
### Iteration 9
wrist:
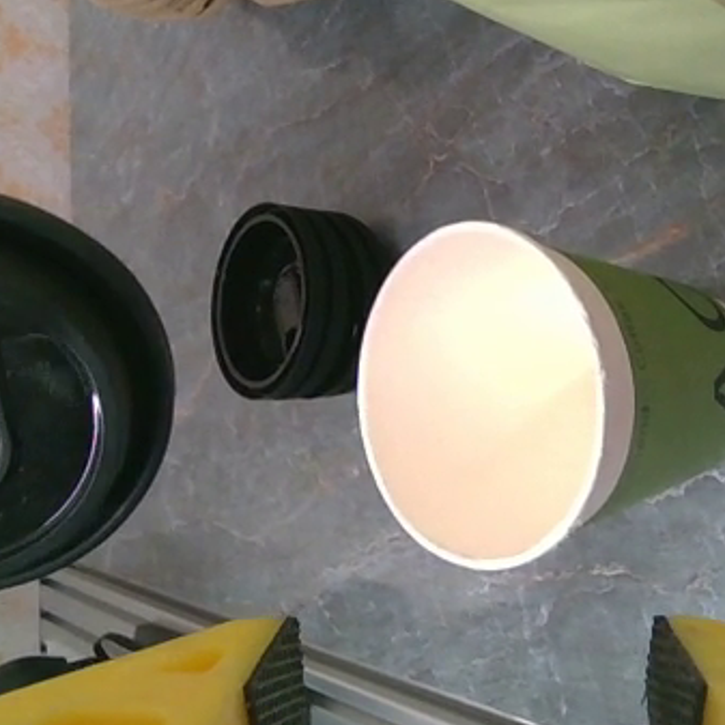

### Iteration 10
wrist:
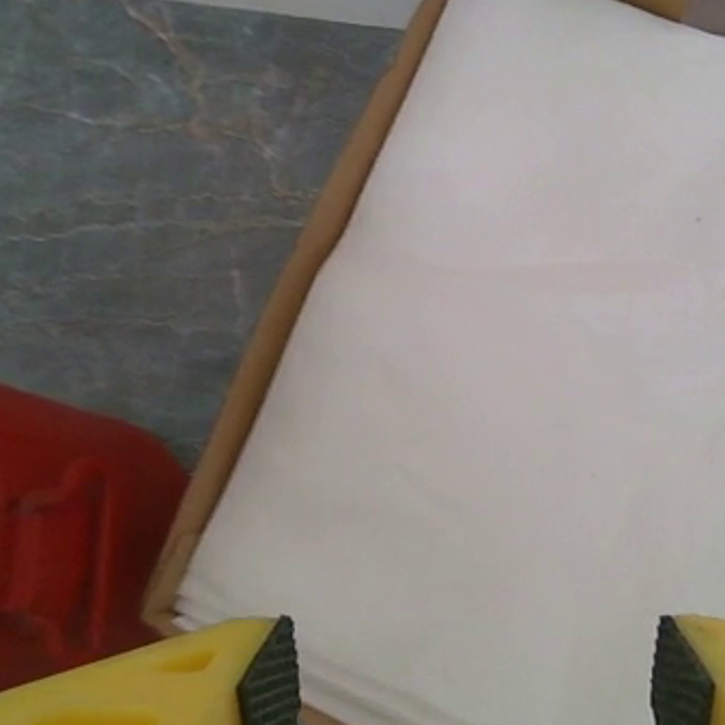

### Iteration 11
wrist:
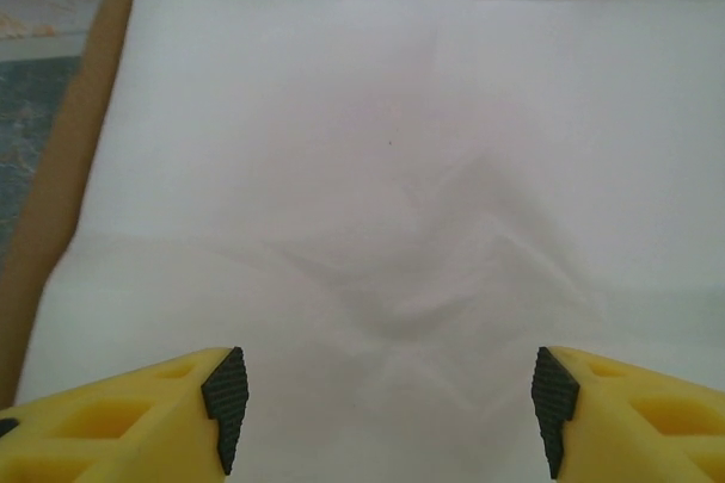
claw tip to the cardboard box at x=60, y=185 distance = 10.7 cm
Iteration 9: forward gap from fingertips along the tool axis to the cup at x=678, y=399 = 12.0 cm
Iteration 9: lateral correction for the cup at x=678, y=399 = right
